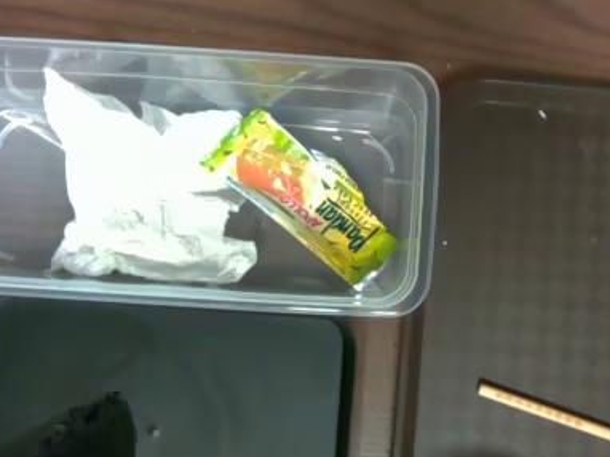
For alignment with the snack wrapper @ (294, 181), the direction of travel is left.
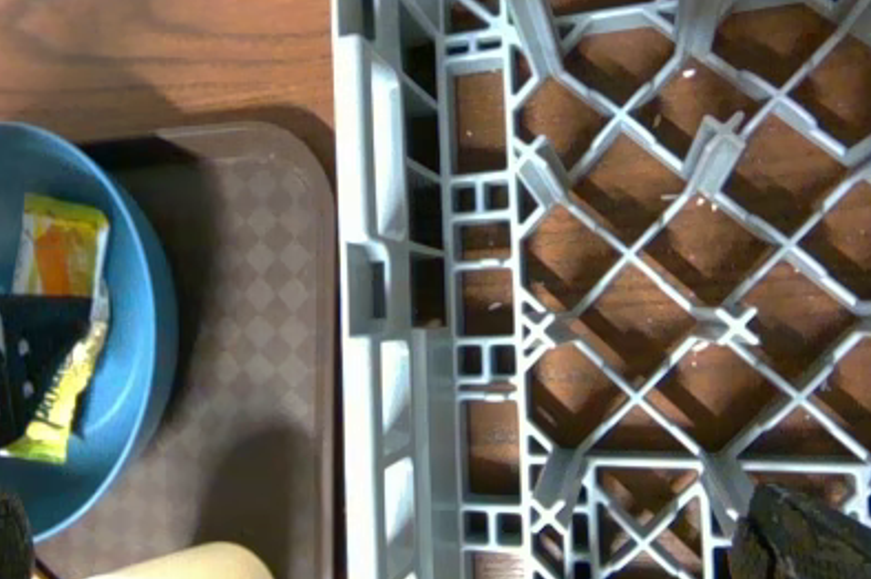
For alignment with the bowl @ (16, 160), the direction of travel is left.
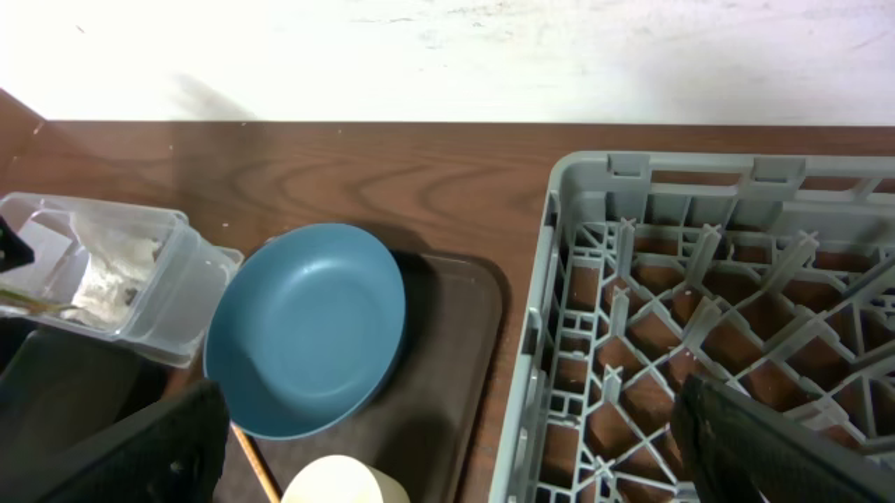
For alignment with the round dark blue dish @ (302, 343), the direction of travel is left.
